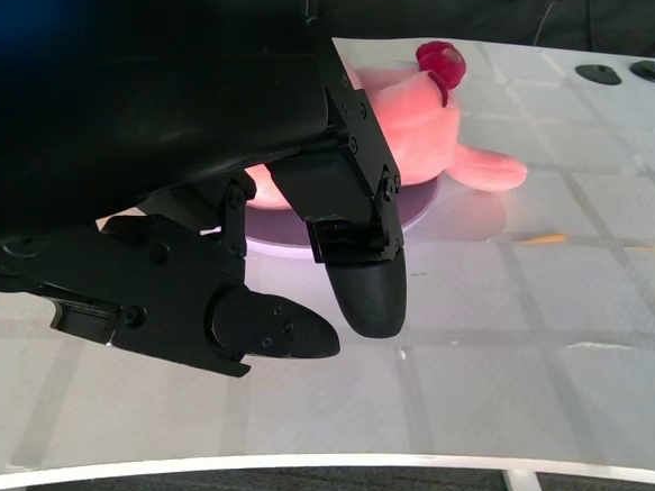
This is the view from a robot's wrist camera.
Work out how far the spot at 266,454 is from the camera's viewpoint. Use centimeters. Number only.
20.1

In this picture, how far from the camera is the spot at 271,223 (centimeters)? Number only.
28.6

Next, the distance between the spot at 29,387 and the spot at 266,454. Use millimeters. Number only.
118

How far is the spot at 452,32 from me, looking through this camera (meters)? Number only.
0.830

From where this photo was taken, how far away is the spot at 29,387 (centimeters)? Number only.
21.2

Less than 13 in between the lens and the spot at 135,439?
yes

